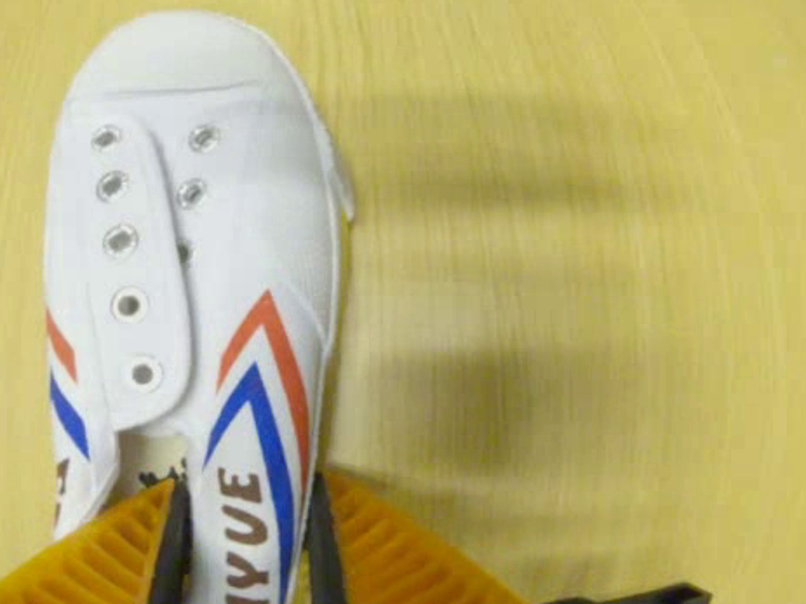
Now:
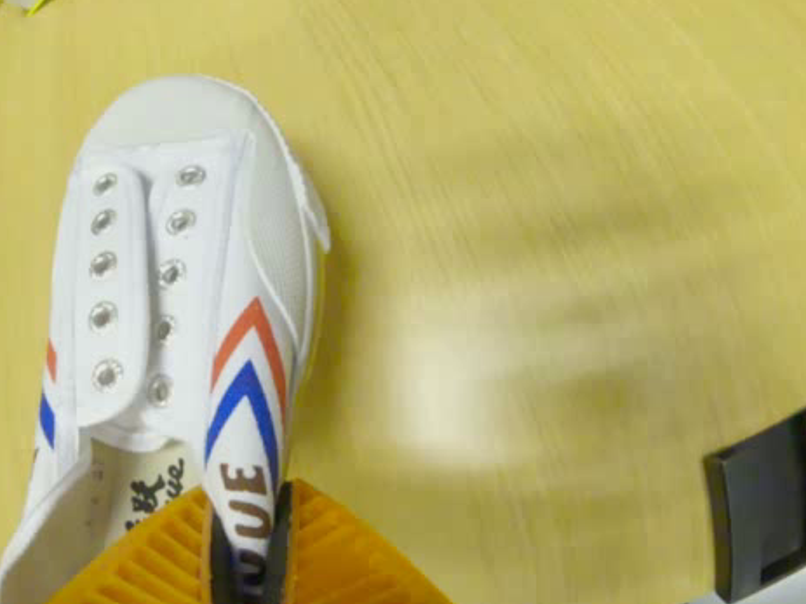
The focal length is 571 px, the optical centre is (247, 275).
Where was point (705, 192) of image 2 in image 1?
[673, 303]
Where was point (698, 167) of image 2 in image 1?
[677, 272]
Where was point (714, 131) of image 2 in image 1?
[711, 238]
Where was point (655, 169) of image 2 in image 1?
[627, 256]
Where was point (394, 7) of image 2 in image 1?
out of view
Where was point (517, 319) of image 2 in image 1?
[388, 379]
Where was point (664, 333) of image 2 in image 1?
[557, 450]
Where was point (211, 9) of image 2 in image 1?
out of view
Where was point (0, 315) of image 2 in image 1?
out of view
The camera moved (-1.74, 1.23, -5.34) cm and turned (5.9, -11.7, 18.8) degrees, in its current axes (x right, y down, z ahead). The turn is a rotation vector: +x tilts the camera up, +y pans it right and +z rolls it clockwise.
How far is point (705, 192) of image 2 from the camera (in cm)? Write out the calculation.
Match in image 1: (673, 303)
Lens distortion: too large to triangulate
Depth by eye ≈ 17.6 cm
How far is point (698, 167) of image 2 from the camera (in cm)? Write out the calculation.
Match in image 1: (677, 272)
Lens distortion: too large to triangulate
Depth by eye ≈ 17.8 cm
